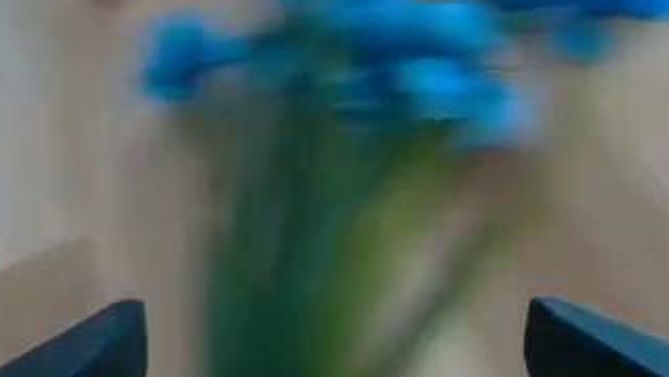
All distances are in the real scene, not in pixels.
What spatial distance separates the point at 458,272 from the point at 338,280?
3.2cm

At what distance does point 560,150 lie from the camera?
180 mm

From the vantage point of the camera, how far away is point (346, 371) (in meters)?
0.163

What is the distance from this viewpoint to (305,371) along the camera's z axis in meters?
0.160

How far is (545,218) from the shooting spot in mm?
174

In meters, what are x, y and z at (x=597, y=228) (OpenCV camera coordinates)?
(0.064, 0.010, 0.170)

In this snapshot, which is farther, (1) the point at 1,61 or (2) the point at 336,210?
(1) the point at 1,61

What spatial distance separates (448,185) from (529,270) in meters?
0.030

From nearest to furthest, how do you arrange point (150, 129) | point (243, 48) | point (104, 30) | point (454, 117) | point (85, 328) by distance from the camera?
point (85, 328) → point (454, 117) → point (243, 48) → point (150, 129) → point (104, 30)

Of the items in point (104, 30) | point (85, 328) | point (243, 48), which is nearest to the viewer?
point (85, 328)

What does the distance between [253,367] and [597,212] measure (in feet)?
0.306

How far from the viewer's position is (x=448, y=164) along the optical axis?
0.184 m

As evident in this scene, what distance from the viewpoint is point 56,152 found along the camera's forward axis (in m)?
0.220

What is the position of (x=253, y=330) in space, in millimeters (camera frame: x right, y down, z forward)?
(-21, 36, 167)

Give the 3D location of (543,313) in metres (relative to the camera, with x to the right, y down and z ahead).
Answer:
(0.031, 0.019, 0.104)

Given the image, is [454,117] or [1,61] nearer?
[454,117]

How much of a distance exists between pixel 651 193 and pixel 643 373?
3.99 inches

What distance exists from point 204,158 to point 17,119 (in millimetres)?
78

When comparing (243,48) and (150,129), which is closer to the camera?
(243,48)

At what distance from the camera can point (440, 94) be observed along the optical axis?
0.527 feet

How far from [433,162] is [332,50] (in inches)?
1.57

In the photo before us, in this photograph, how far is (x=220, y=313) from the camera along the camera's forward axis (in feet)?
0.593

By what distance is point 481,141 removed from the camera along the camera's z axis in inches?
6.93
